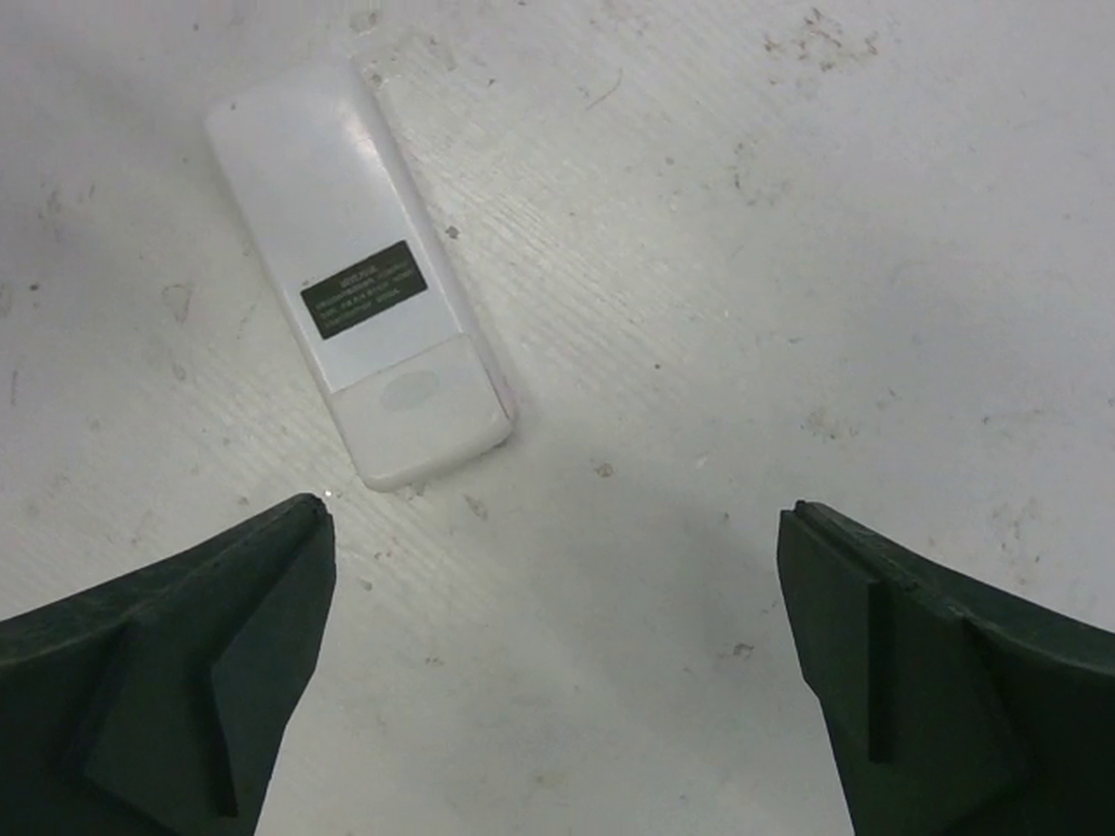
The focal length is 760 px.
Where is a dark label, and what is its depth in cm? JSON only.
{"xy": [378, 283], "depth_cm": 23.6}
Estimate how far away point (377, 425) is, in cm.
23.6
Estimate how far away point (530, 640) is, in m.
0.26
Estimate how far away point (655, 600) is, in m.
0.26
